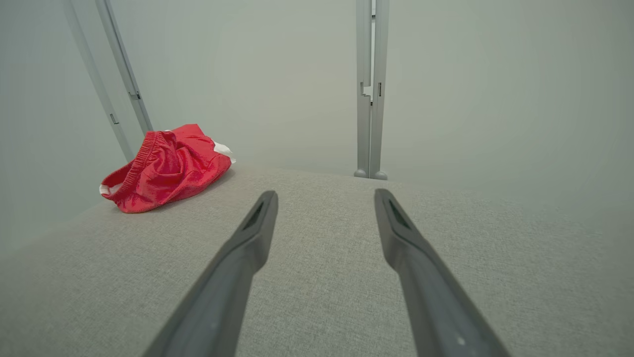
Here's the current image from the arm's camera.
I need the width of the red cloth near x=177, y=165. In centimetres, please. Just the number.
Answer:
10.8
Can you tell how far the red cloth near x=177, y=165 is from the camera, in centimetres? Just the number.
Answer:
43.2
